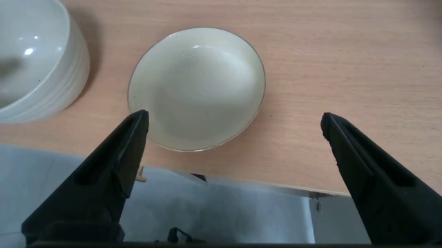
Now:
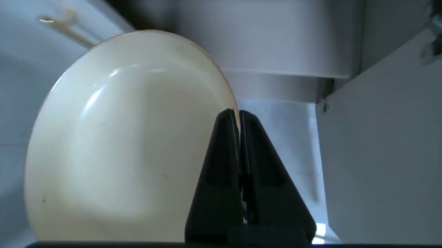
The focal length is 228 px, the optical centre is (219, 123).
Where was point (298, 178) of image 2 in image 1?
out of view
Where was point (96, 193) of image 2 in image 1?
out of view
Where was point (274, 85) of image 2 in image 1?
hidden
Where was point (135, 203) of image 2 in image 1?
out of view
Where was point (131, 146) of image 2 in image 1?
out of view
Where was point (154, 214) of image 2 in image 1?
out of view
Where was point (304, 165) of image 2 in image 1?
out of view
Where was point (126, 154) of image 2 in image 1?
out of view
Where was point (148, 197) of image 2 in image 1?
out of view
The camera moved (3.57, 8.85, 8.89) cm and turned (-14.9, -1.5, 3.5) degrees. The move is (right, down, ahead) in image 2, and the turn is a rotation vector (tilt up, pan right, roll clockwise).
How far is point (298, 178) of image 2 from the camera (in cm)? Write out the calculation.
In image 1: out of view, so can't triangulate
Depth by eye ≈ 84.6 cm
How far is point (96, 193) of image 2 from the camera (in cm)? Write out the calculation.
In image 1: out of view, so can't triangulate
Depth by eye ≈ 27.3 cm
